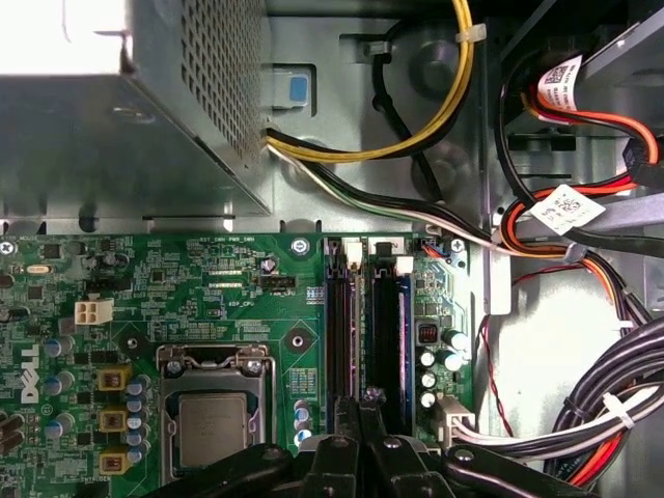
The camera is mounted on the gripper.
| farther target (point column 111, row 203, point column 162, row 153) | point column 111, row 203 |
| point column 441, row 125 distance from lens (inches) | 5.7 |
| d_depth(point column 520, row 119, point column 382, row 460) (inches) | 3.4 |
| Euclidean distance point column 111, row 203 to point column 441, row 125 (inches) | 4.9 |
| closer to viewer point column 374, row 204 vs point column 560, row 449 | point column 560, row 449 |
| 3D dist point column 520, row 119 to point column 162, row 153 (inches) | 6.2 |
